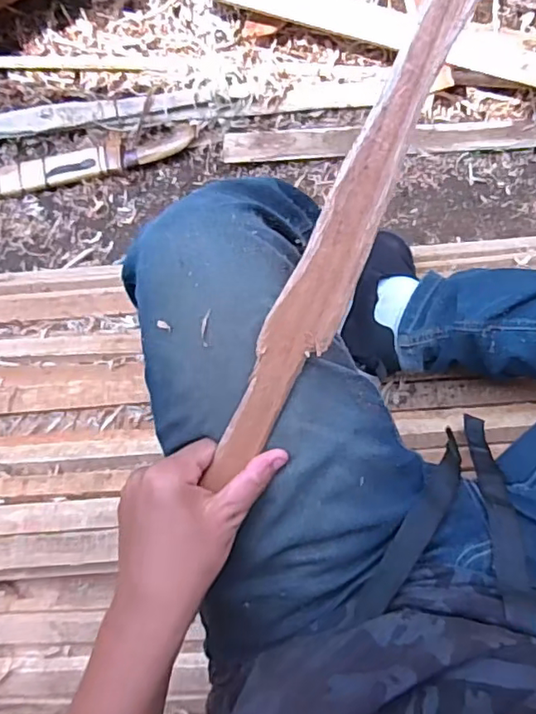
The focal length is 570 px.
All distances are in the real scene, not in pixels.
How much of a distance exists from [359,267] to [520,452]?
279 mm

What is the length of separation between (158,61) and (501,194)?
2.195ft

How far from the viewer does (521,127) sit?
35.82 inches

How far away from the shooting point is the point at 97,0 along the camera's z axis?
987 mm

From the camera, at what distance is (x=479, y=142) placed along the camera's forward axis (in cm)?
93.9

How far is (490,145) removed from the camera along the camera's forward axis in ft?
3.057

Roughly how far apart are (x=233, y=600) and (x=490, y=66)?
2.803ft

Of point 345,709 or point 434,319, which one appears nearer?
point 345,709

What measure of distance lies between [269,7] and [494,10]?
38.1cm

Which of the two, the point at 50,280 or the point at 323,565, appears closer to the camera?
the point at 323,565

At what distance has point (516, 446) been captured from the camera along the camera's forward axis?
52.1cm

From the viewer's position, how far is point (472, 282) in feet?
1.950

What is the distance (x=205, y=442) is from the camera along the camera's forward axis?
1.314 ft

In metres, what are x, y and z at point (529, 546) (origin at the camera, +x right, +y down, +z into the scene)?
(0.202, 0.142, 0.425)

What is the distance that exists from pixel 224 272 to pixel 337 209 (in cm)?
8.2

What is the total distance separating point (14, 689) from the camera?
0.725 meters

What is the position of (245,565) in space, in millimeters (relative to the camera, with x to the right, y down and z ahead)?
(-11, 142, 422)

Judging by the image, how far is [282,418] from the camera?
1.283ft

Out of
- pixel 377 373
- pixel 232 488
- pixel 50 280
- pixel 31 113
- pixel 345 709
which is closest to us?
pixel 345 709

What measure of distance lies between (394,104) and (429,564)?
0.325 m

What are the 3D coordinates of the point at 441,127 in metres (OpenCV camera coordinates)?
(0.312, -0.412, 0.938)

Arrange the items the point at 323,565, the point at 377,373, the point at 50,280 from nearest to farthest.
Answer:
the point at 323,565 < the point at 377,373 < the point at 50,280

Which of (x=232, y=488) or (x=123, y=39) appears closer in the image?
(x=232, y=488)
